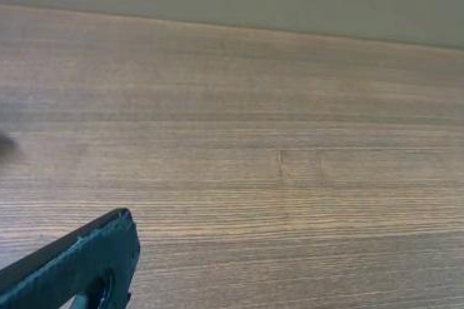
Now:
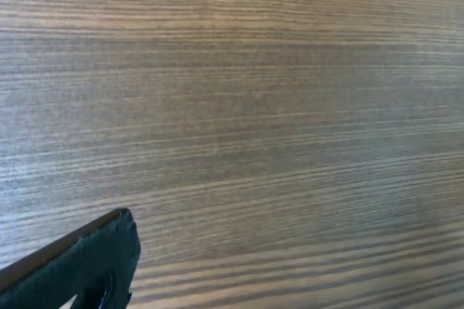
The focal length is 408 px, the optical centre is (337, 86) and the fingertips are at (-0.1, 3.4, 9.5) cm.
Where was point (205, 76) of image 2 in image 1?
[291, 265]
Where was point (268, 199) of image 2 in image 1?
out of view
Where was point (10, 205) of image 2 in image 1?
out of view
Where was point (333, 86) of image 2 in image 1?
[398, 268]
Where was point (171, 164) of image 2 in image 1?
out of view
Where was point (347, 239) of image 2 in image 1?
out of view
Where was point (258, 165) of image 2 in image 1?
out of view
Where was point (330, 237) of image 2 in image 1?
out of view
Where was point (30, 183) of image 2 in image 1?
out of view
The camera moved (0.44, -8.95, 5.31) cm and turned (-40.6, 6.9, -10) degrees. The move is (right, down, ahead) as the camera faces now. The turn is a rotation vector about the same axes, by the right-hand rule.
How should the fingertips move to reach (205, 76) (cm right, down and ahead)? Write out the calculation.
Match in image 1: (291, 265)
Lens distortion: small
Corrected for the turn = (291, 265) rotated by (40.6, -6.9, 10) degrees = (237, -52)
Parallax in y = -52 - 76 = -128 px
Pixels from centre = -52 - 86 = -138 px
Depth = (focal length * move down - pixels from centre * move ahead) / parallax = (408 * (-8.95) - (-138) * 5.31) / (-128) = (-3651.6 - (-732.78)) / (-128) = -2918.82 / (-128) = 22.8 cm
Right of the camera = (x - centre x) * depth / focal length = (205 - 337) * 22.8 / 408 = -7.4 cm
Down from the camera = (y - centre y) * depth / focal length = (76 - 86) * 22.8 / 408 = -0.6 cm
From the fingertips = (right, down, depth) - fingertips = (-7.4, -0.6, 22.8) - (-0.1, 3.4, 9.5) = (-7.3, -4.0, 13.3) cm
Between the fingers? no
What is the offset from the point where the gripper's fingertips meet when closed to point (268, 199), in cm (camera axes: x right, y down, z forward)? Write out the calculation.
Match in image 1: out of view, so can't triangulate
Depth: about 22.5 cm
Right of the camera = (x - centre x) * depth / focal length = (268 - 337) * 22.5 / 408 = -3.8 cm
Down from the camera = (y - centre y) * depth / focal length = (199 - 86) * 22.5 / 408 = 6.2 cm
From the fingertips = (right, down, depth) - fingertips = (-3.8, 6.2, 22.5) - (-0.1, 3.4, 9.5) = (-3.7, 2.8, 13.0) cm
Between the fingers? no
